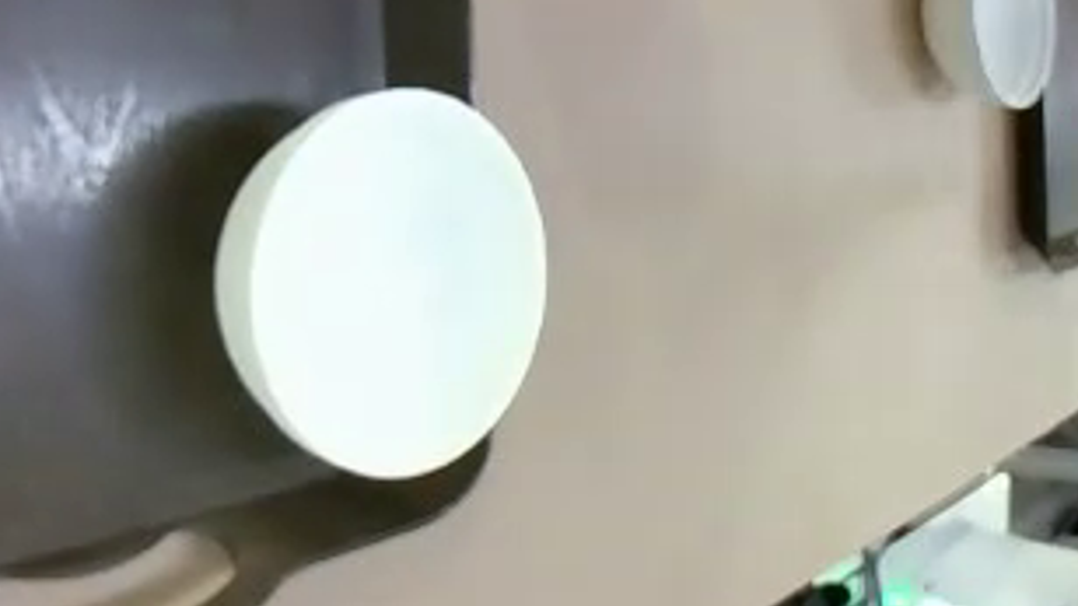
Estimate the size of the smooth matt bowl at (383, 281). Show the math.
Actual size ≈ 11.0 cm
Edge pixels: (381, 92), (381, 478)
Size in the image = 478 − 92 = 386 px
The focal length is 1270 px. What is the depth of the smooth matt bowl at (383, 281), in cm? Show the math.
Distance from the camera = focal length × actual size / size in the image = 1270 × 11.0 / 386 = 36.2 cm
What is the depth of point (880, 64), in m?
0.678
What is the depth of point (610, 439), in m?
0.519
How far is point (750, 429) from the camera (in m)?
0.599
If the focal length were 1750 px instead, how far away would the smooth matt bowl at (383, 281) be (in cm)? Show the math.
Distance from the camera = focal length × actual size / size in the image = 1750 × 11.0 / 386 = 49.9 cm
